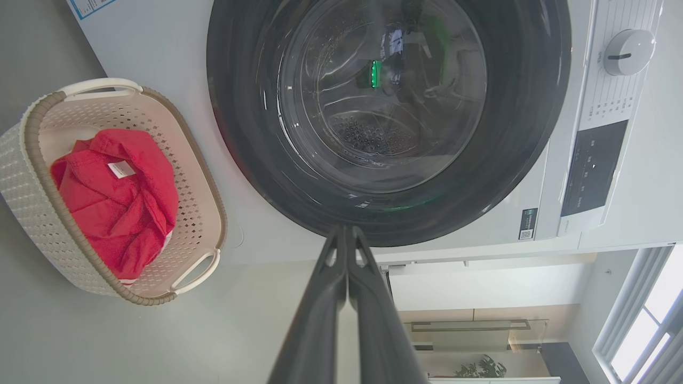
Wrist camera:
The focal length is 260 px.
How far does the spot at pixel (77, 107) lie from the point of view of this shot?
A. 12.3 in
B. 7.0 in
A. 12.3 in
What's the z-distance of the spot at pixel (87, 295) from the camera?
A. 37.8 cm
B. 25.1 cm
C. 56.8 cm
A. 37.8 cm
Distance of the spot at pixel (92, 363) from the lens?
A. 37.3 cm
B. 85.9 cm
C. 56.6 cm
A. 37.3 cm
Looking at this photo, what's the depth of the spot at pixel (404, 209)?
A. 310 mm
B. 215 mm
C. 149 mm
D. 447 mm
D. 447 mm
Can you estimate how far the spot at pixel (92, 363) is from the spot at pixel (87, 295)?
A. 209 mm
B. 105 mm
B. 105 mm
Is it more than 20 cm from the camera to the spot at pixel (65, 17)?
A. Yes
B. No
A. Yes
